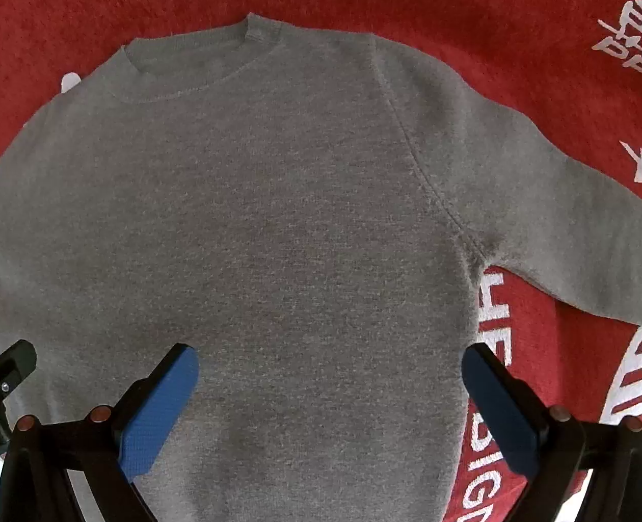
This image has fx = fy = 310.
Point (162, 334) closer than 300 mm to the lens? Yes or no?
yes
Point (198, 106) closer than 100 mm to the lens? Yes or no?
no
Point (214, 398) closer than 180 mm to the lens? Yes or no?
yes
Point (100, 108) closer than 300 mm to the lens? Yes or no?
yes
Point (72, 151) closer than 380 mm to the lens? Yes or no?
yes
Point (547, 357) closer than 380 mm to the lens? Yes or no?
yes
